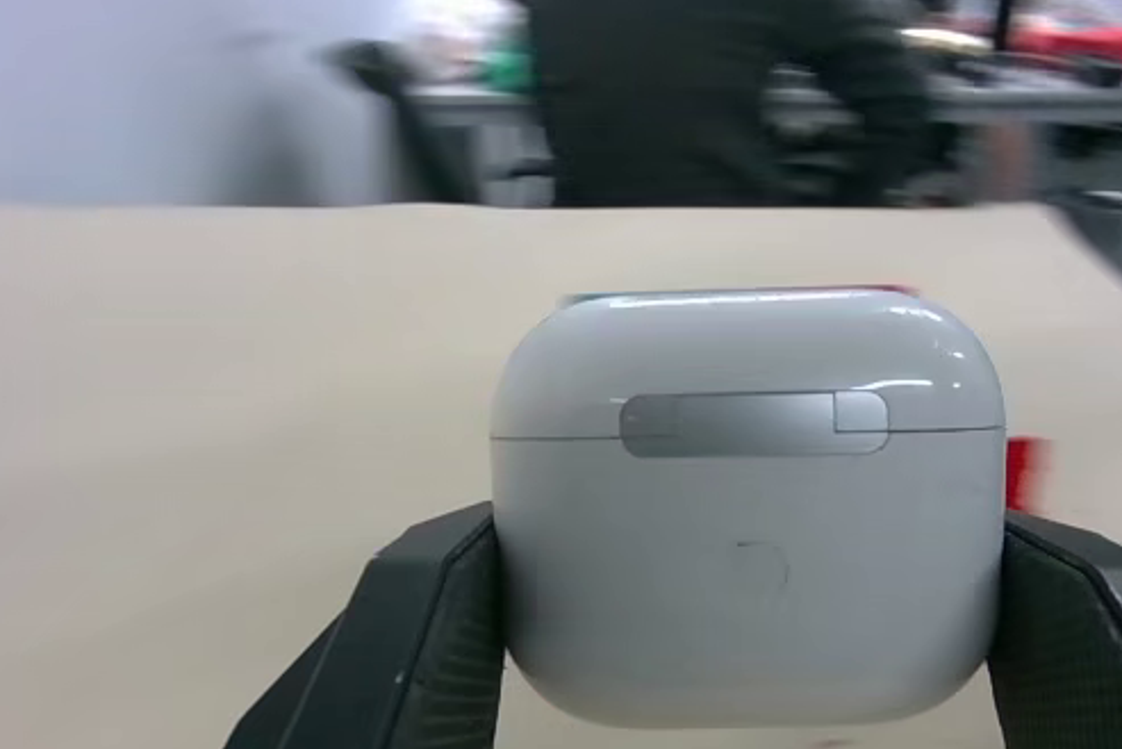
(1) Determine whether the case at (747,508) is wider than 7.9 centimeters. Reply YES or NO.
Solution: NO
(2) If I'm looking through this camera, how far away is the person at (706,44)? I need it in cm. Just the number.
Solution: 100.1
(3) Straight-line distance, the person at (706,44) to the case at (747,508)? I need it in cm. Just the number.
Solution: 103.5
